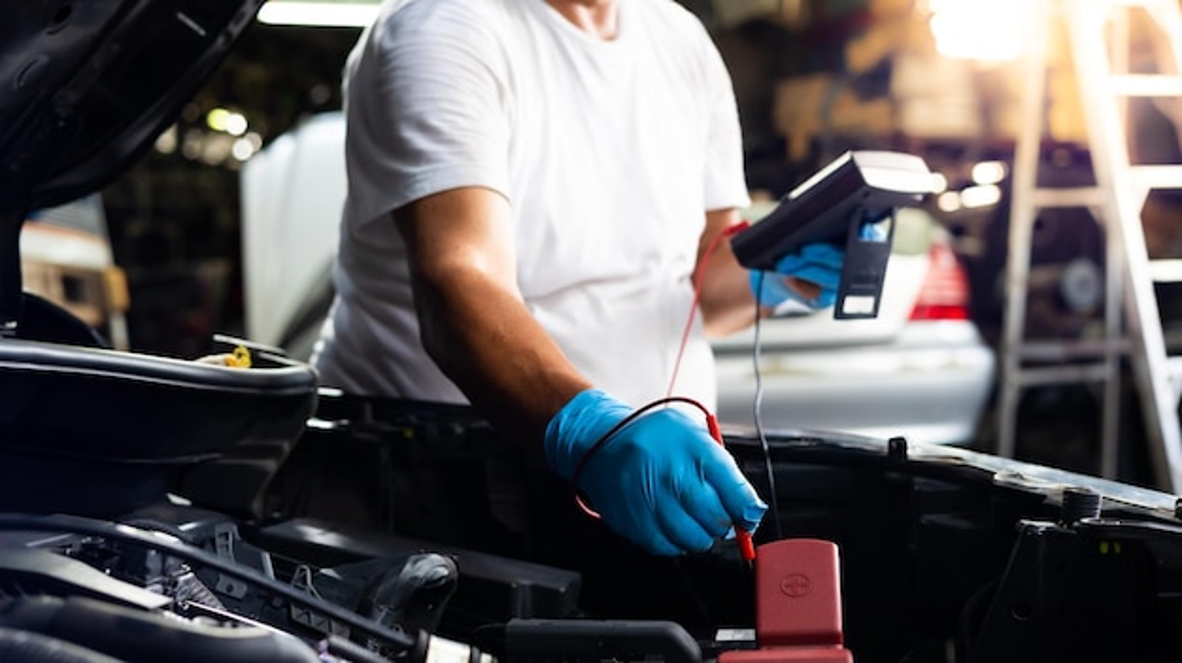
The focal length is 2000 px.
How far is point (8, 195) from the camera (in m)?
2.187
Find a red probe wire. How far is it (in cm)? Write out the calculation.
Location: (673, 399)
Edge pixels: (597, 516), (726, 229)
Size in the image = √((726 − 597)² + (516 − 229)²) = 315 px
True size ≈ 28.1 cm
Depth = focal length × true size / size in the image = 2000 × 28.1 / 315 = 178.4 cm
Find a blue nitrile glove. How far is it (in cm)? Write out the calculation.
Location: (652, 475)
Edge pixels: (550, 420), (754, 529)
Size in the image = √((754 − 550)² + (529 − 420)²) = 231 px
True size ≈ 21.0 cm
Depth = focal length × true size / size in the image = 2000 × 21.0 / 231 = 181.8 cm
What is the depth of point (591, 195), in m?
2.406
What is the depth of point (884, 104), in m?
5.025
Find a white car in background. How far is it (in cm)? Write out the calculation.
Location: (792, 352)
Edge pixels: (242, 227), (990, 380)
Size in the image = √((990 − 242)² + (380 − 227)²) = 763 px
True size ≈ 164.3 cm
Depth = focal length × true size / size in the image = 2000 × 164.3 / 763 = 430.7 cm
